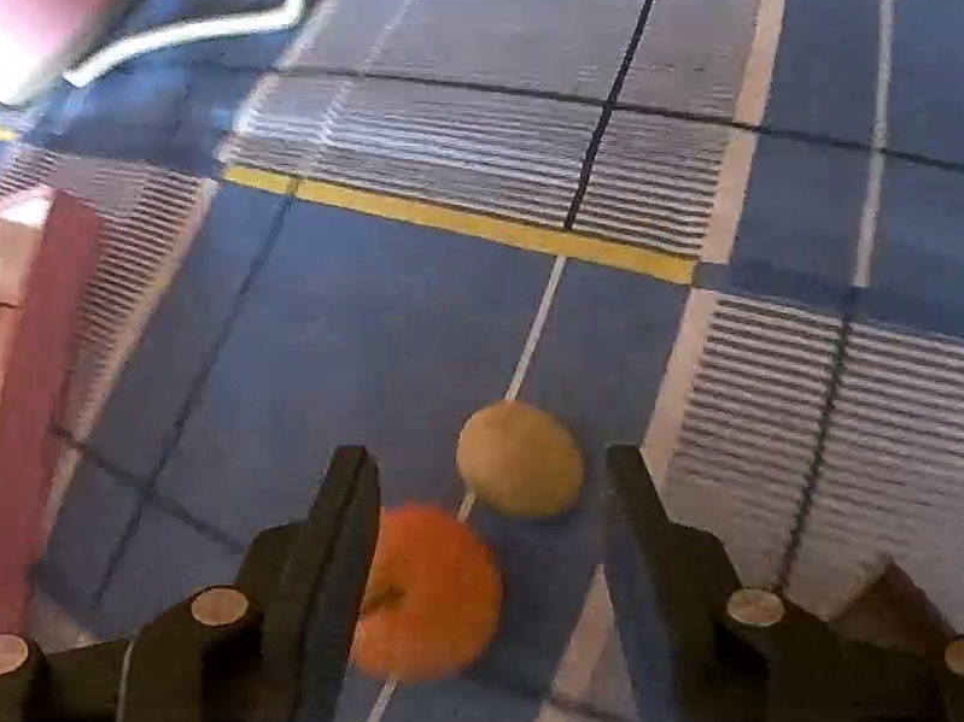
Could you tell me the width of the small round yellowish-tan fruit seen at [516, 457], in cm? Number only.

2.9

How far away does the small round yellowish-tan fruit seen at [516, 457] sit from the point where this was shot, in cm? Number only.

15.2

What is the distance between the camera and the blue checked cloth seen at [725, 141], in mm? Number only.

192

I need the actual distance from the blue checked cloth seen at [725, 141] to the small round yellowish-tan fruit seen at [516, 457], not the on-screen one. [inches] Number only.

4.0

